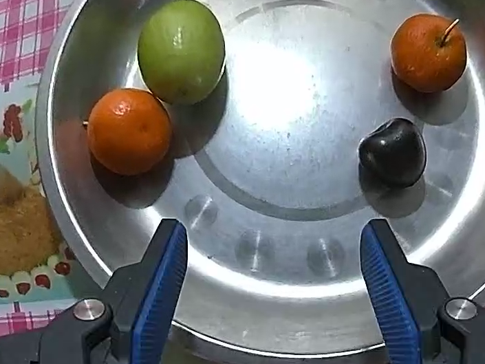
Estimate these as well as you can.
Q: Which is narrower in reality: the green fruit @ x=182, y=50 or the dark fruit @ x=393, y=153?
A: The dark fruit
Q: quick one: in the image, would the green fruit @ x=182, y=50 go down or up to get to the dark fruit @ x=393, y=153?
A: Down
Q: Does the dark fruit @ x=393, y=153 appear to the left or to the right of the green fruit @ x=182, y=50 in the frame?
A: Right
